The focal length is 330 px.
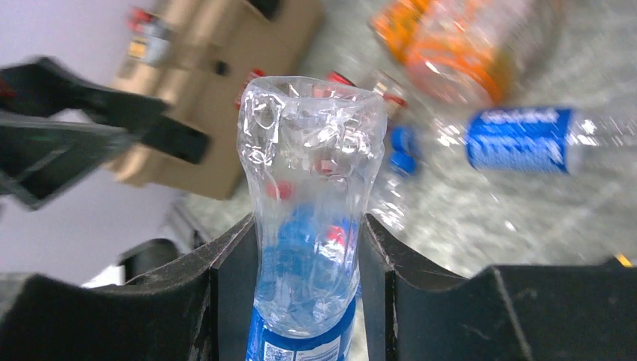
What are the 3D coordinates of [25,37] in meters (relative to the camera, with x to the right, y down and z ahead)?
(-0.483, -0.229, 0.522)

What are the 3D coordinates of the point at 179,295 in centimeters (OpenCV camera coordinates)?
(-2.8, 2.3, 6.3)

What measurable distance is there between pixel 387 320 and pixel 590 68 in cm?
33.9

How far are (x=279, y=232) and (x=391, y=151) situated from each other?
11.57 inches

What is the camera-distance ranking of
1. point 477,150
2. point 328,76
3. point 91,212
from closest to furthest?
point 477,150 < point 328,76 < point 91,212

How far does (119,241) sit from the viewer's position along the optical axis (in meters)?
0.709

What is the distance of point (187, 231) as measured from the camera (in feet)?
2.225

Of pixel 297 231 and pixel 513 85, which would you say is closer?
pixel 297 231

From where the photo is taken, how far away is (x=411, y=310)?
0.060 meters

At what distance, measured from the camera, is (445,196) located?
0.341 m

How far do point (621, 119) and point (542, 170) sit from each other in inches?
3.28

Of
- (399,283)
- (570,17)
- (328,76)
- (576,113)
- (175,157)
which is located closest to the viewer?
(399,283)

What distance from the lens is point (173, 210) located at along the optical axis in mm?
751

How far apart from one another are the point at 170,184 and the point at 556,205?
499 mm

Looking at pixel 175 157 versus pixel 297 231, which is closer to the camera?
pixel 297 231

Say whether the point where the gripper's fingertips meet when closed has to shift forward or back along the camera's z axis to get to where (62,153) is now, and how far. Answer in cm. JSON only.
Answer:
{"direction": "forward", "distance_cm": 8.0}

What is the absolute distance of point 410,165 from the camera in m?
0.362

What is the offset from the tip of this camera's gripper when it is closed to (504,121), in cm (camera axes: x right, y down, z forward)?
(15.7, -6.7, 12.2)

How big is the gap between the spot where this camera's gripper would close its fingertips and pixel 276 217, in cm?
2.5

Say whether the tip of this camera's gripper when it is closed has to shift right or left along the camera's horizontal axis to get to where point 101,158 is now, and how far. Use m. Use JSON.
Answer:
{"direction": "left", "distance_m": 0.158}

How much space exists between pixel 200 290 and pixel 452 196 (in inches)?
12.18

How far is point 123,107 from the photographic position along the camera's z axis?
1.033 ft

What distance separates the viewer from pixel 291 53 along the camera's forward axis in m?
0.586

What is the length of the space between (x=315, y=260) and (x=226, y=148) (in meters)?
0.468

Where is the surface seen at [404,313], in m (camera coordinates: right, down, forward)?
(0.016, 0.027, 0.065)

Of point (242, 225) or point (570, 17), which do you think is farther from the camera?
point (570, 17)

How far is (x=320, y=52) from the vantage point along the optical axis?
1.901 ft
